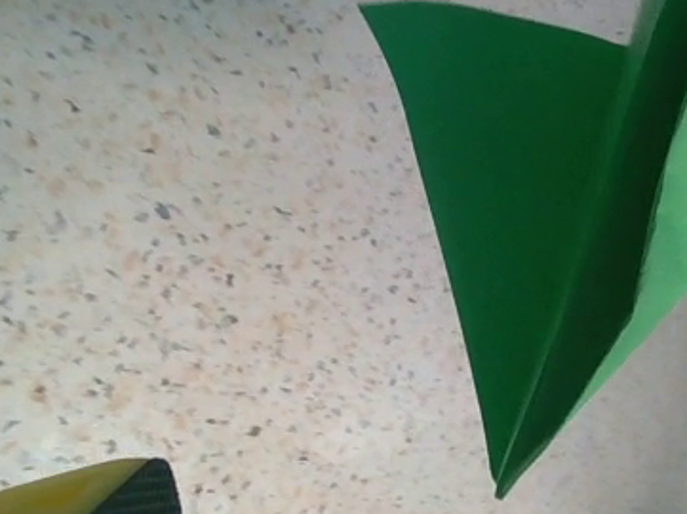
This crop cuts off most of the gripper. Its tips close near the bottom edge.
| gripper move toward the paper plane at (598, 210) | 2 cm to the right, 2 cm up, 4 cm forward |
